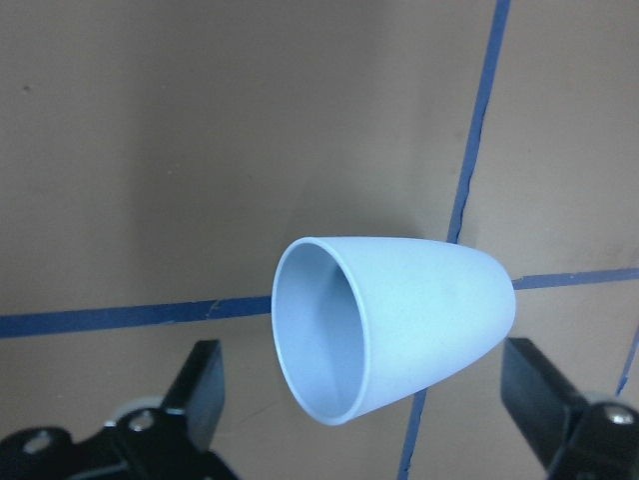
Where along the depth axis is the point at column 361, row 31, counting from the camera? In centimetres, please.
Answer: 21.6 centimetres
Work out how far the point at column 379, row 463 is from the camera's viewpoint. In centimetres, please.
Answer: 30.8 centimetres
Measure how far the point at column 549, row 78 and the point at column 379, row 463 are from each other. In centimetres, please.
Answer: 26.4 centimetres
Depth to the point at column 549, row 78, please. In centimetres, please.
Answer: 27.6 centimetres
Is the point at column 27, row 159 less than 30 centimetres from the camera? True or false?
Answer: True
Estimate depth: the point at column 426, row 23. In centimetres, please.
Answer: 23.0 centimetres
